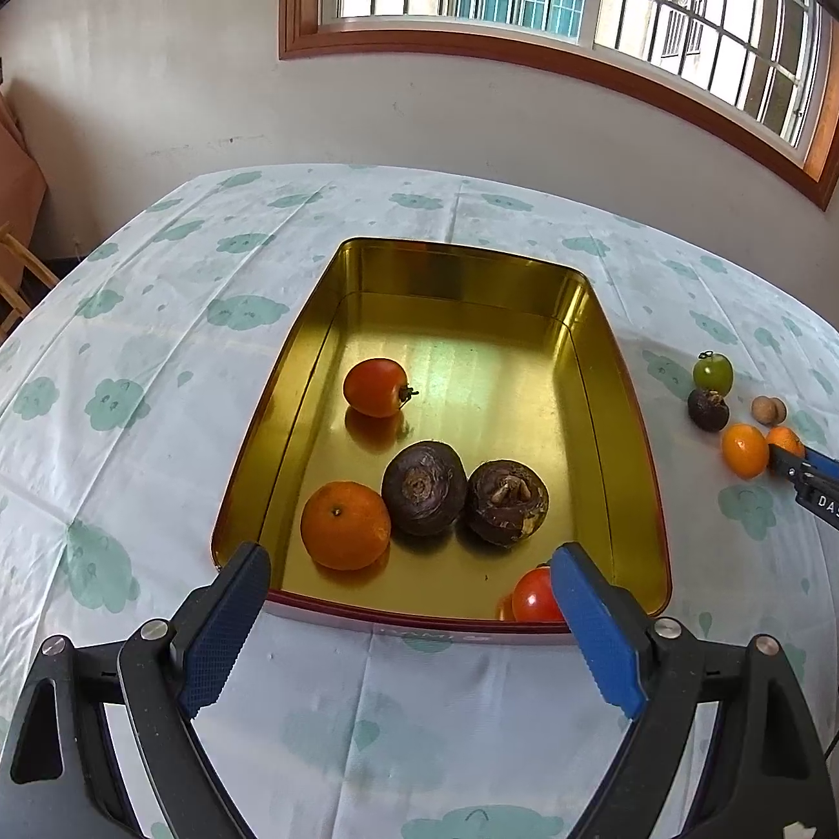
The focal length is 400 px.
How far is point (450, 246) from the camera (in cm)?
24.5
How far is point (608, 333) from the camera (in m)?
0.20
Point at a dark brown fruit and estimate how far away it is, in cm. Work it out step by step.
Position in the image: (425, 479)
Opposite edges: (409, 446), (441, 531)
Span in the image = √((441 - 409)² + (531 - 446)²) = 91 px
Physical span ≈ 3.9 cm
Distance = focal length · physical span / span in the image = 400 · 3.9 / 91 = 17.1 cm
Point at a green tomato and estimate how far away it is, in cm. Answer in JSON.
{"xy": [712, 374], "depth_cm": 23.3}
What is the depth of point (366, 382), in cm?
20.0
